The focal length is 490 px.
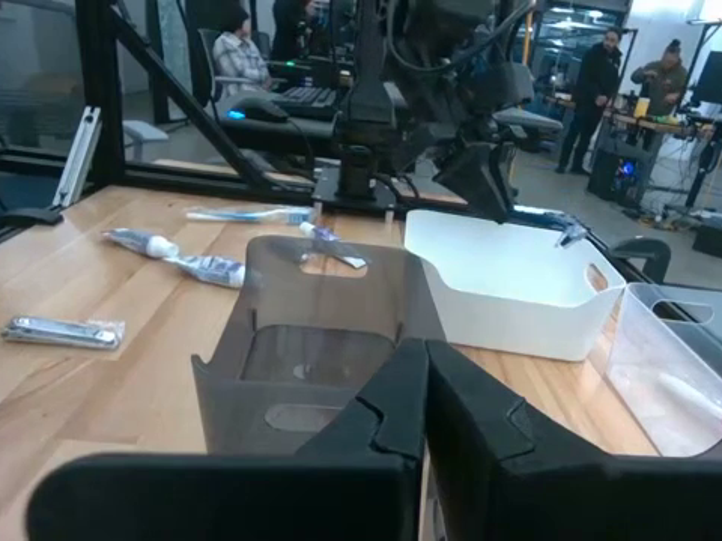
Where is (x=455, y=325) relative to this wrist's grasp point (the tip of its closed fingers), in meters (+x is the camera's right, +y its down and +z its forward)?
(0.068, 0.030, 0.320)

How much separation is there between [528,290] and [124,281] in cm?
42.0

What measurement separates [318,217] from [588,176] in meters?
4.29

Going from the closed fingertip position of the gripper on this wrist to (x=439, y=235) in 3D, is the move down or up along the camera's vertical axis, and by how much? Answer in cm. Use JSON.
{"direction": "up", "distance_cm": 5.8}

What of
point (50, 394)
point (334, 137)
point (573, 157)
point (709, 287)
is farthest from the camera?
point (573, 157)

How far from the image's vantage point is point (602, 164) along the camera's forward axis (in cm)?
422.4

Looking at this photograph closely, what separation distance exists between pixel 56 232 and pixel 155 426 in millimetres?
350

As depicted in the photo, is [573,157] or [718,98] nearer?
[718,98]

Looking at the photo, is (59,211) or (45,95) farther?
(45,95)

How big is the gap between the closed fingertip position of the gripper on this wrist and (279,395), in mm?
149

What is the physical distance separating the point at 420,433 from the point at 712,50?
4759mm

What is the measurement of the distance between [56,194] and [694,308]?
748 millimetres

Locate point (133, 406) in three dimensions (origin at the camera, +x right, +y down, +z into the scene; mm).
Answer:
(-150, 90, 327)

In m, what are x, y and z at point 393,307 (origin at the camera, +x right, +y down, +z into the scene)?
(0.029, 0.032, 0.429)

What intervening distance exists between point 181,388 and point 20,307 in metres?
0.18

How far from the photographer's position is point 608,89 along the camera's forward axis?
13.227 feet

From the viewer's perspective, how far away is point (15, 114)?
0.78 m

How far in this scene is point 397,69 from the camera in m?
0.48

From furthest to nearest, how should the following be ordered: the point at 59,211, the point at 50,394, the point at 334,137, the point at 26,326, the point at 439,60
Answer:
the point at 334,137 > the point at 59,211 > the point at 439,60 > the point at 26,326 > the point at 50,394

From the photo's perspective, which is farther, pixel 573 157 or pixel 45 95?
pixel 573 157

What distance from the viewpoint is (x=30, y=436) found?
0.970ft

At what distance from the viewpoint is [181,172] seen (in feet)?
2.53

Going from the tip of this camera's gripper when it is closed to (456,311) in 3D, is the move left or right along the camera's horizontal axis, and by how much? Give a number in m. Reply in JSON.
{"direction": "right", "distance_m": 0.068}

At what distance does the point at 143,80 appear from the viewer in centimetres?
73.9

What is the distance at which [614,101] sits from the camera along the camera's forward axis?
13.242ft

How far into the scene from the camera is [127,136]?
75.8cm

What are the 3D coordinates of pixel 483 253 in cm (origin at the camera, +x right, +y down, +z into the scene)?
(13.8, -1.9, 53.9)
